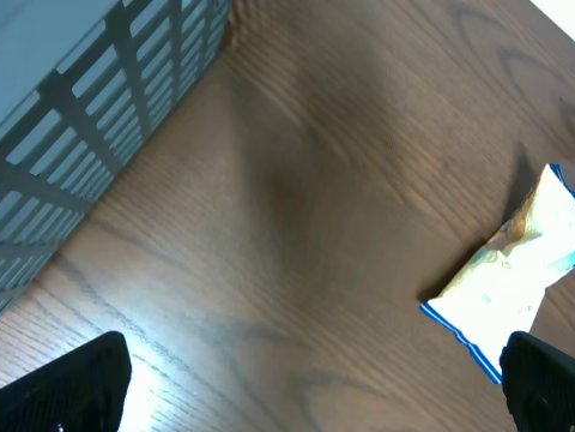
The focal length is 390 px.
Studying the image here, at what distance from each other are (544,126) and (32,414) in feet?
1.868

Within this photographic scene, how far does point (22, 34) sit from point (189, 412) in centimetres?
32.3

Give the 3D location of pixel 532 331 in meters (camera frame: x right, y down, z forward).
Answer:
(0.286, 0.135, 0.434)

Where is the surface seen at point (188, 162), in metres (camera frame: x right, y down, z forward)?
(-0.094, -0.051, 0.380)

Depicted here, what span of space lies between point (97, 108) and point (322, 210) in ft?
0.794

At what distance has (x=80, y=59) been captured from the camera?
156 millimetres

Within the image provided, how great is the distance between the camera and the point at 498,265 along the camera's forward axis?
39.3cm

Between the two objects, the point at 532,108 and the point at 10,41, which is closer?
the point at 10,41

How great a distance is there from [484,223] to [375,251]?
0.468ft

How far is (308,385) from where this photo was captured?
1.235 ft

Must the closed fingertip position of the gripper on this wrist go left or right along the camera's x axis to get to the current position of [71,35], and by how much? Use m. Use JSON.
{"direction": "left", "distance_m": 0.080}

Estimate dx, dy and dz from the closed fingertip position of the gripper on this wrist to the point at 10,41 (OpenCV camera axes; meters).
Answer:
(-0.095, -0.091, 0.036)

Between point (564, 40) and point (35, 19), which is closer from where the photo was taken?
point (35, 19)

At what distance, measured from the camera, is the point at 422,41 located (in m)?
0.452

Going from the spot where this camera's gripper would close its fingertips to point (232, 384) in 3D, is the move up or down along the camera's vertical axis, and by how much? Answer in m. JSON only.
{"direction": "down", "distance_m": 0.122}

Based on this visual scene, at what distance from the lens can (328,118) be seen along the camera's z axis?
1.363 feet

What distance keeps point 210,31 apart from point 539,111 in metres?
0.419

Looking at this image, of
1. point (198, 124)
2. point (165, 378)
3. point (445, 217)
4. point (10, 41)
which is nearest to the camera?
point (10, 41)

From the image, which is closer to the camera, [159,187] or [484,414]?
[159,187]

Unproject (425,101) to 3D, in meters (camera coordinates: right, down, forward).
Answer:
(0.161, -0.133, 0.443)

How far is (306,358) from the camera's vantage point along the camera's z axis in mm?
379

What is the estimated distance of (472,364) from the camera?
414mm

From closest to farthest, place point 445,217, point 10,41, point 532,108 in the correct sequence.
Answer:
point 10,41, point 445,217, point 532,108

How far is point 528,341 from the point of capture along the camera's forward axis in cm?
8.2

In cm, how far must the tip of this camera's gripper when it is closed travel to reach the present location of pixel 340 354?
31.3

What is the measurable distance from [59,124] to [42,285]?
220 millimetres

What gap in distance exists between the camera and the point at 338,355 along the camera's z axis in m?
0.386
